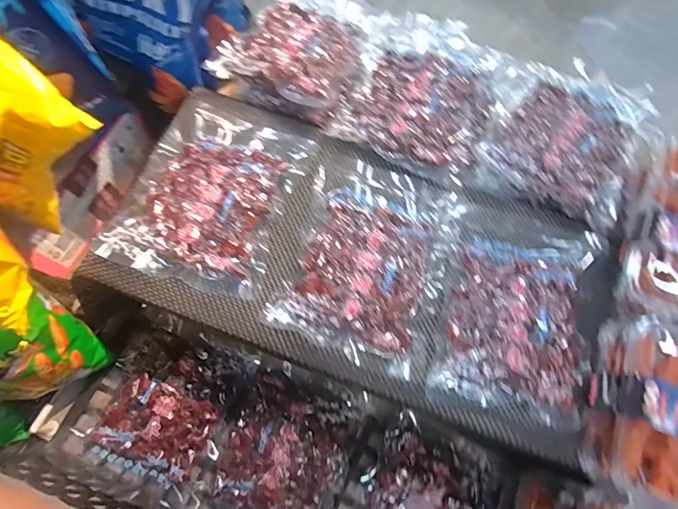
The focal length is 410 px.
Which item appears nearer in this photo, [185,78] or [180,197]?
[180,197]

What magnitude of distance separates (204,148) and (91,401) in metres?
0.383

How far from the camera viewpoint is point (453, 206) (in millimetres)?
536

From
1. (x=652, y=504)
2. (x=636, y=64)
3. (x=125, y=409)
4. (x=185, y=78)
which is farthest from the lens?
(x=636, y=64)

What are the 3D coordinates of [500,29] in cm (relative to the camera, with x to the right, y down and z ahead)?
(77.5, -107.7, 197.9)

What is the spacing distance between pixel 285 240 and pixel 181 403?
0.265 metres

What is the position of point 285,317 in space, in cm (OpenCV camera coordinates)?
(-6.2, 7.2, 47.9)

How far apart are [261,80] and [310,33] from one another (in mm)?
95

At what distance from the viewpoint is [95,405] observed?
56.9 centimetres

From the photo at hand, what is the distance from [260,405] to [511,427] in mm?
315

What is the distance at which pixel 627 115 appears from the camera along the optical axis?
555 mm

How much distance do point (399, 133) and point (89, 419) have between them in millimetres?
578

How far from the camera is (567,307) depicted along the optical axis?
47.7 centimetres

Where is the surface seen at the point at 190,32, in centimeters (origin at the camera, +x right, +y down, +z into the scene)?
(-19.8, -29.6, 55.2)

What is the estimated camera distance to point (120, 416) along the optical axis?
556 millimetres

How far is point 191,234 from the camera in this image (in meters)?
0.488

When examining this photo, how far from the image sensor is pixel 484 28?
6.513ft

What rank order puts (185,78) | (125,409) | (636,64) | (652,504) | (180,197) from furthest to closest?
1. (636,64)
2. (185,78)
3. (125,409)
4. (180,197)
5. (652,504)

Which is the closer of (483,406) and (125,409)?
(483,406)

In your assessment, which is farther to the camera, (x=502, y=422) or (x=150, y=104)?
(x=150, y=104)

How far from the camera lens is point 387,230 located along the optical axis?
50.8 cm

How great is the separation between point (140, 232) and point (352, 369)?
295 mm

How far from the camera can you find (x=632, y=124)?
54.8cm
